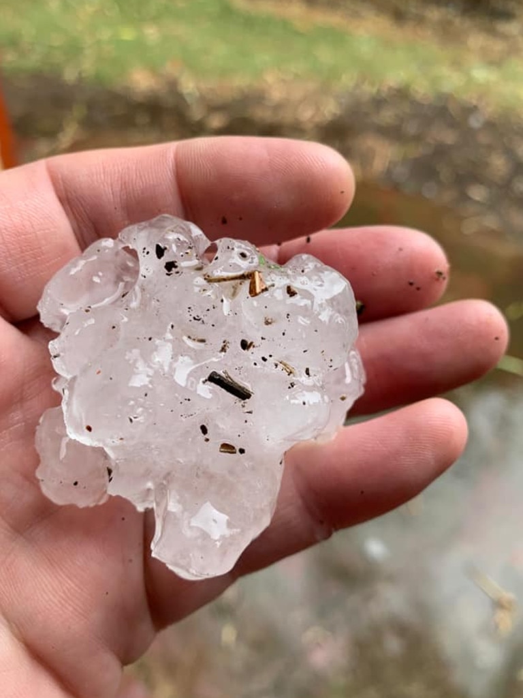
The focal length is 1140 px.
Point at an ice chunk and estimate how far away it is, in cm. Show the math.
Location: (193, 382)
Opposite edges: (153, 553), (251, 245)
Size in the image = √((251 - 153)² + (553 - 245)²) = 323 px
Real size ≈ 6.1 cm
Distance = focal length · real size / size in the image = 1140 · 6.1 / 323 = 21.5 cm
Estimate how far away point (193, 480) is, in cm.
21.4
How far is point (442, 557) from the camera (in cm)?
31.6
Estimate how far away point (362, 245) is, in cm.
26.1
